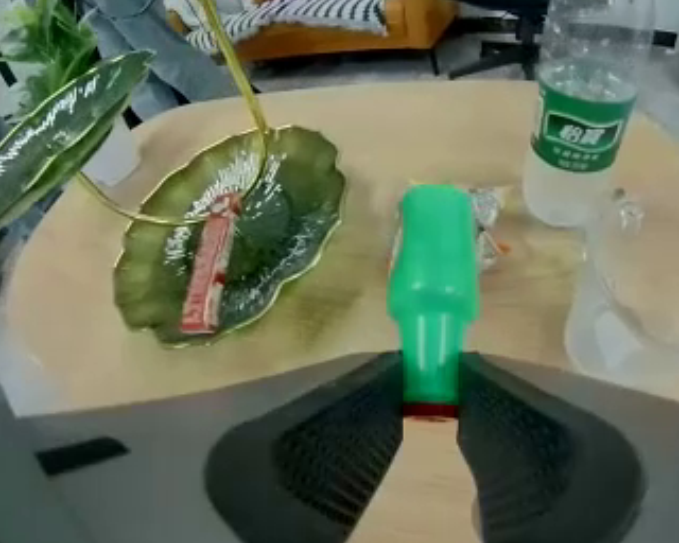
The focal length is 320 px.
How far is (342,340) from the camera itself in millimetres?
239

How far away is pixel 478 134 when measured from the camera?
0.995 ft

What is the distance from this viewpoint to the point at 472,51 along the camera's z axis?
1284 mm

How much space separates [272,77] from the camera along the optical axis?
1755 mm

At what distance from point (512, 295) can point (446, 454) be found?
0.372 ft

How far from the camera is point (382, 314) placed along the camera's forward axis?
23.8 cm

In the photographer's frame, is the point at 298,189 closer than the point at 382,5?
Yes

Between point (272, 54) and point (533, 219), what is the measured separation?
1.76 metres

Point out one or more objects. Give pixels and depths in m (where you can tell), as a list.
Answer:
- green plastic tube [433, 264]: 0.117 m
- round wooden table [397, 136]: 0.344 m
- green leaf-shaped dish [270, 217]: 0.319 m
- small wrapped sweet [484, 225]: 0.206 m
- red wrapped stick [209, 259]: 0.256 m
- water bottle [590, 85]

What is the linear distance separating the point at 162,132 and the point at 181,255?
0.38 meters

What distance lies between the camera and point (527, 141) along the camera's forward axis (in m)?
0.28

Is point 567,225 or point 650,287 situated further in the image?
point 567,225

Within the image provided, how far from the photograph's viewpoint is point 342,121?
39.5 centimetres

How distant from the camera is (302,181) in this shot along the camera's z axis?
32.2cm

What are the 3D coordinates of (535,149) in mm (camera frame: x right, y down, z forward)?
(131, -81, 180)

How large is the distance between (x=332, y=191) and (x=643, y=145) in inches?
12.84

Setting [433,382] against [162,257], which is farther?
[162,257]

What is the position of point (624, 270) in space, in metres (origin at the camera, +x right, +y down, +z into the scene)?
(0.204, 0.009, 0.178)
